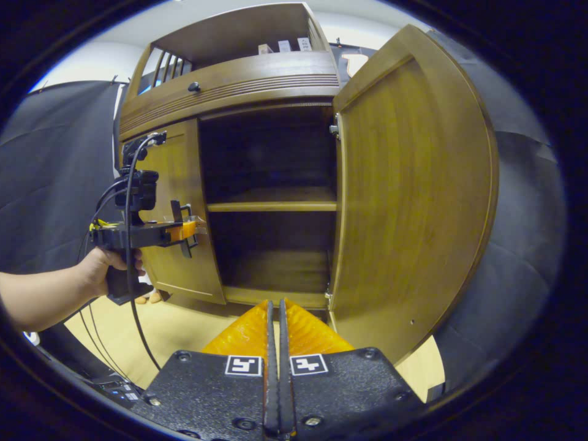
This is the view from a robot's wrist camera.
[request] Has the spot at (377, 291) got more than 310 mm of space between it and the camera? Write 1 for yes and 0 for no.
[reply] 0
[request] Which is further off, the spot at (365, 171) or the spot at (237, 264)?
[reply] spot at (237, 264)
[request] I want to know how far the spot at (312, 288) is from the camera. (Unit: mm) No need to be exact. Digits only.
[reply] 478
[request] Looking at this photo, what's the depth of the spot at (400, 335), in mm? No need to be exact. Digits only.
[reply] 107
